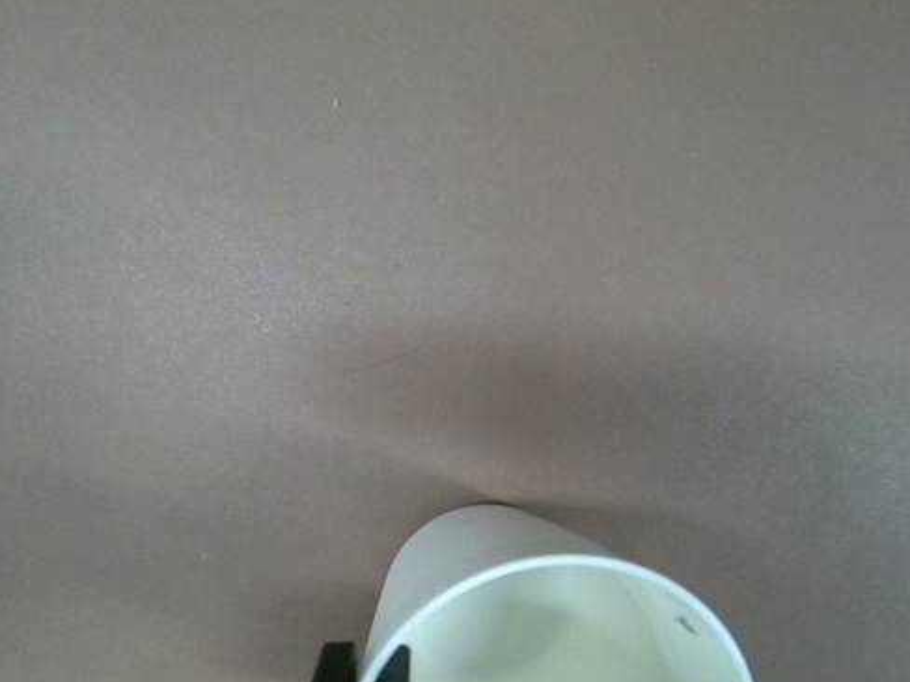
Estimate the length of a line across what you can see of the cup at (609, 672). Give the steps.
Real span ~ 7.4 cm
Edges: (358, 679), (747, 669)
Span in the image = sqrt((747 - 358)**2 + (679 - 669)**2) = 389 px
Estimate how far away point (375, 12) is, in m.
0.20
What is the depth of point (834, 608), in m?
0.21
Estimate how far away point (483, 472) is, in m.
0.21
